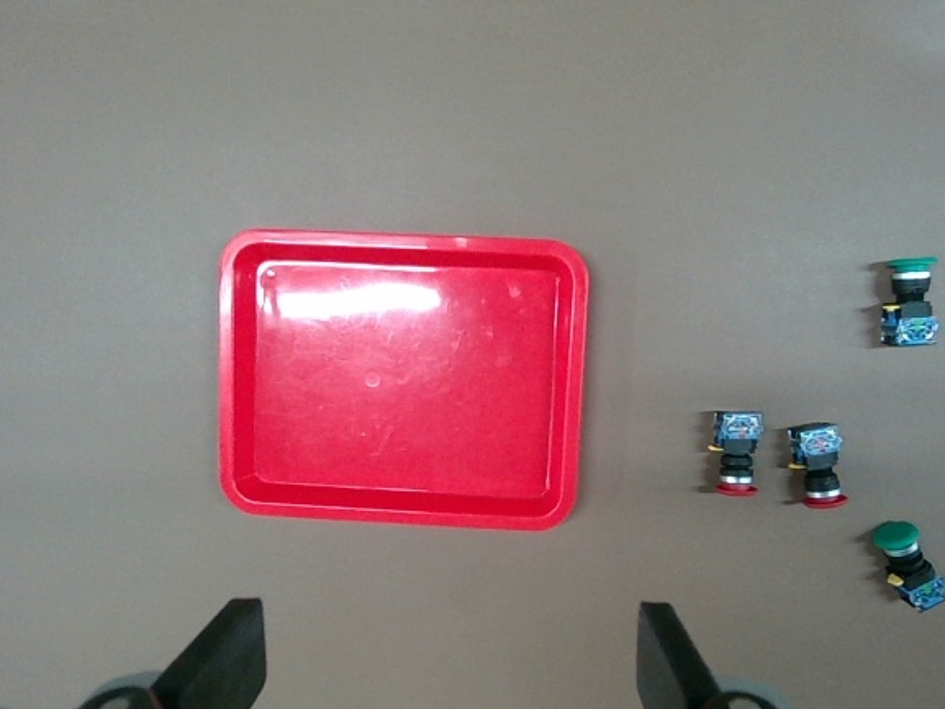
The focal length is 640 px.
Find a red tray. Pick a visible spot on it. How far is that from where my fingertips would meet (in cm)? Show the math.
Where the fingertips would meet: at (451, 640), depth ~ 16.4 cm
Red tray: at (405, 369), depth ~ 60.4 cm
Ahead = object depth - fingertip depth = 60.4 - 16.4 = 44.0 cm
Right of the fingertips ~ -7.2 cm
Down from the fingertips ~ -9.1 cm
Straight-line distance = sqrt(ahead**2 + right**2 + down**2) = sqrt(44.0**2 + (-7.2)**2 + (-9.1)**2) = 45.5 cm
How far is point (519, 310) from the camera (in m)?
0.595
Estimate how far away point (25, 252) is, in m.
0.604
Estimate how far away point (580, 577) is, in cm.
62.3
